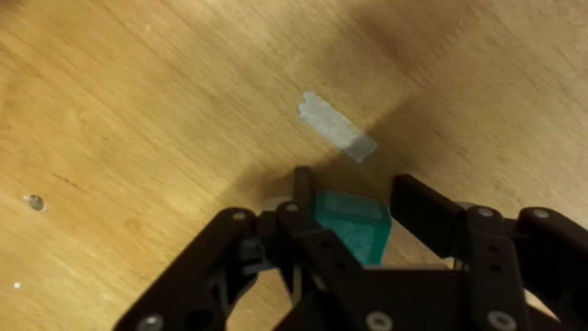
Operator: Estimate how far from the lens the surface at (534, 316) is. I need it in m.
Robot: 0.08 m.
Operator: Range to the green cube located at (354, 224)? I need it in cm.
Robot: 14 cm.
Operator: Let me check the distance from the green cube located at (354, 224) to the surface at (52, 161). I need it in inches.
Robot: 6 in.
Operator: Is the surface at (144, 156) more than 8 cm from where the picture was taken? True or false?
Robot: True.
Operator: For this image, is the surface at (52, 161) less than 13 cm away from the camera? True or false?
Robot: False.
